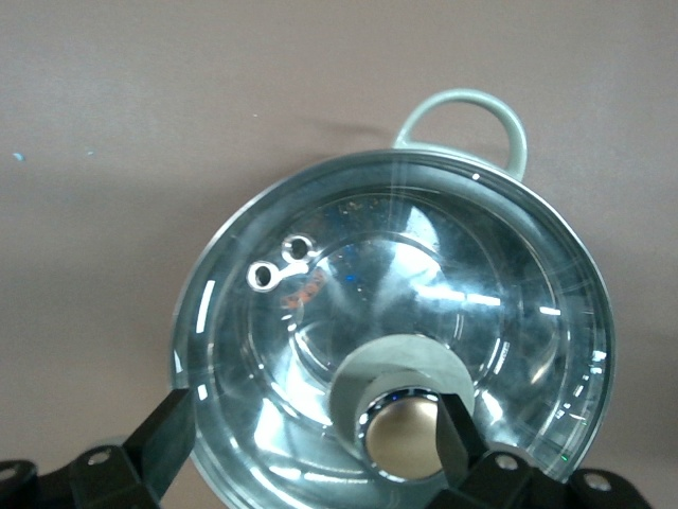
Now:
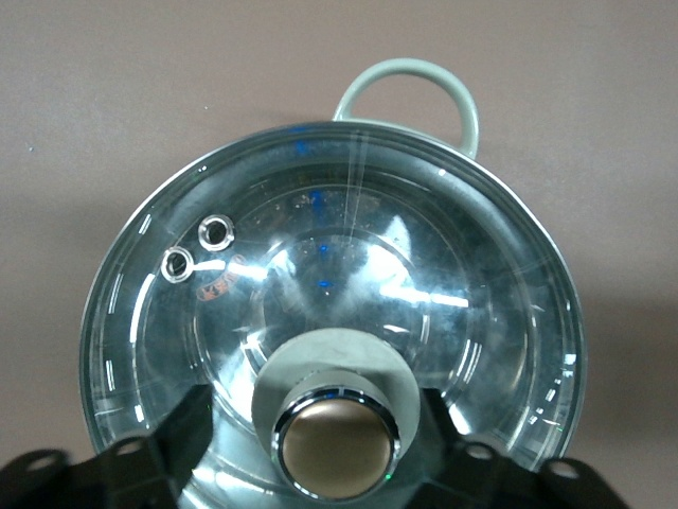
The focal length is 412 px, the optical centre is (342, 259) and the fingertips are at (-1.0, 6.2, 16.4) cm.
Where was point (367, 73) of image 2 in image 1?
[430, 102]
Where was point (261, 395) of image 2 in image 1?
[339, 392]
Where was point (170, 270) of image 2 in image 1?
[258, 282]
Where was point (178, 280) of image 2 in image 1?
[266, 290]
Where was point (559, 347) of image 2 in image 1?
[590, 346]
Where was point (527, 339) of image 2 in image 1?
[556, 338]
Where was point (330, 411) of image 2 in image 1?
[410, 406]
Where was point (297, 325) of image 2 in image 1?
[343, 322]
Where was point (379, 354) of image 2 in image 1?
[442, 357]
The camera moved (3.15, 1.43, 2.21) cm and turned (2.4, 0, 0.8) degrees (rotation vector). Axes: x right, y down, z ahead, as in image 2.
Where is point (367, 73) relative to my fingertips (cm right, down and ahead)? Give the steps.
Same point in image 1: (430, 102)
Lens distortion: small
Without the rotation = (430, 102) rotated by (-2.4, 0, -0.8) degrees = (427, 120)
Parallax in x = 427 − 367 = 60 px
Pixels from centre = 427 − 342 = 85 px
Depth = (focal length × move right − pixels from centre × move ahead) / parallax = (412 × 3.15 − 85 × 2.21) / 60 = (1297.8 − 187.85) / 60 = 1109.95 / 60 = 18.5 cm
Right of the camera = (x − centre x) × depth / focal length = (367 − 342) × 18.5 / 412 = 1.1 cm
Down from the camera = (y − centre y) × depth / focal length = (73 − 259) × 18.5 / 412 = -8.4 cm
From the fingertips = (right, down, depth) − fingertips = (1.1, -8.4, 18.5) − (-1.0, 6.2, 16.4) = (2.1, -14.6, 2.1) cm
Between the fingers? no
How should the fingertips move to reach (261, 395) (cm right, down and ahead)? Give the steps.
Same point in image 1: (339, 392)
Lens distortion: small
Without the rotation = (339, 392) rotated by (-2.4, 0, -0.8) degrees = (341, 411)
Parallax in x = 341 − 261 = 80 px
Pixels from centre = 341 − 342 = -1 px
Depth = (focal length × move right − pixels from centre × move ahead) / parallax = (412 × 3.15 − (-1) × 2.21) / 80 = (1297.8 − (-2.21)) / 80 = 1300.01 / 80 = 16.3 cm
Right of the camera = (x − centre x) × depth / focal length = (261 − 342) × 16.3 / 412 = -3.2 cm
Down from the camera = (y − centre y) × depth / focal length = (395 − 259) × 16.3 / 412 = 5.4 cm
From the fingertips = (right, down, depth) − fingertips = (-3.2, 5.4, 16.3) − (-1.0, 6.2, 16.4) = (-2.2, -0.8, -0.1) cm
Between the fingers? maybe
